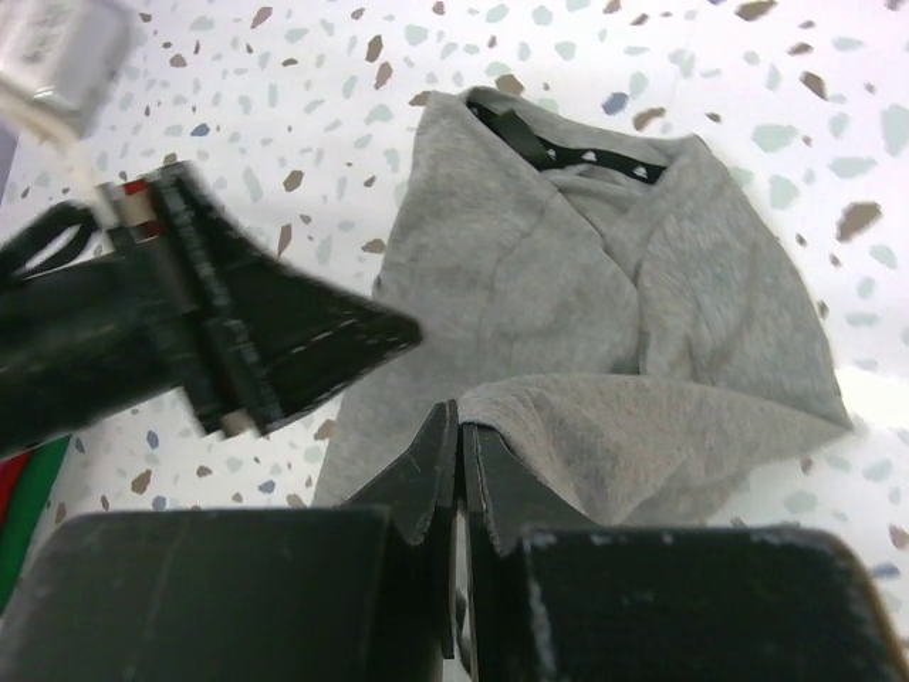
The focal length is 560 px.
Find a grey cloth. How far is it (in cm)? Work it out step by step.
Location: (617, 320)
Opposite edges: (374, 289), (840, 398)
Apparent size = sqrt((840 - 374)**2 + (398 - 289)**2) = 479 px
Physical size ~ 27.4 cm
Depth = focal length * physical size / apparent size = 560 * 27.4 / 479 = 32.0 cm
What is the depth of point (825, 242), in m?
0.295
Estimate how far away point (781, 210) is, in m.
0.303
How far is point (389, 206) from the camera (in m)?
0.390
